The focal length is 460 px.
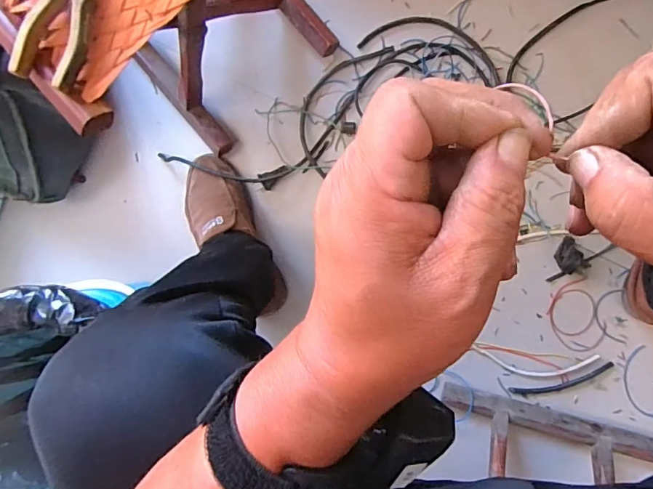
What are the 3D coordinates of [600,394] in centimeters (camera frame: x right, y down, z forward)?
(39.5, 21.5, 63.1)

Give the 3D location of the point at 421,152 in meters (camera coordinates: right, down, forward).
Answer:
(0.033, -0.031, 0.154)

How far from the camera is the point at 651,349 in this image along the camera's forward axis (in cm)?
60.7

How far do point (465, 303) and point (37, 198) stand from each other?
780mm

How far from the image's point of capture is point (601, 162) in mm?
159

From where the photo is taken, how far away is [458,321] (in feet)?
0.51

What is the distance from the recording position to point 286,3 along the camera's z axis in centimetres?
67.1

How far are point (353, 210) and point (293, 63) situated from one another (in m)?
0.61

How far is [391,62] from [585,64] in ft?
0.90

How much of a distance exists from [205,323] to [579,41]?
607 mm

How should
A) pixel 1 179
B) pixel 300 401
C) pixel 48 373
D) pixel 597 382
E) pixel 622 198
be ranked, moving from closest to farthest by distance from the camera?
1. pixel 622 198
2. pixel 300 401
3. pixel 48 373
4. pixel 597 382
5. pixel 1 179

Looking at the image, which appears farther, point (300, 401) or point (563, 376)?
point (563, 376)

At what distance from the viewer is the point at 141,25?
0.46m

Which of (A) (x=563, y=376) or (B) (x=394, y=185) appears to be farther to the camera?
(A) (x=563, y=376)

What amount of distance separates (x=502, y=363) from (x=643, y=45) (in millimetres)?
488

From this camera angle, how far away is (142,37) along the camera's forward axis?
45.9 centimetres

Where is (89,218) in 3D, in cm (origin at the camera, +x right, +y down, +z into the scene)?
(-37.4, -4.3, 79.4)

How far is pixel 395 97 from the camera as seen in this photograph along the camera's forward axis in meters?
0.15

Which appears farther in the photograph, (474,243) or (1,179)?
(1,179)

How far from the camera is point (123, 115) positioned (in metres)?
0.77

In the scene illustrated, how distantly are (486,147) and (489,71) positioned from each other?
54.2 centimetres

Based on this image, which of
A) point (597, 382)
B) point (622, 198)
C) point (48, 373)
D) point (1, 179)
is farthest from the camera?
point (1, 179)

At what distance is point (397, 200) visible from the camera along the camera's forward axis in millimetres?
152
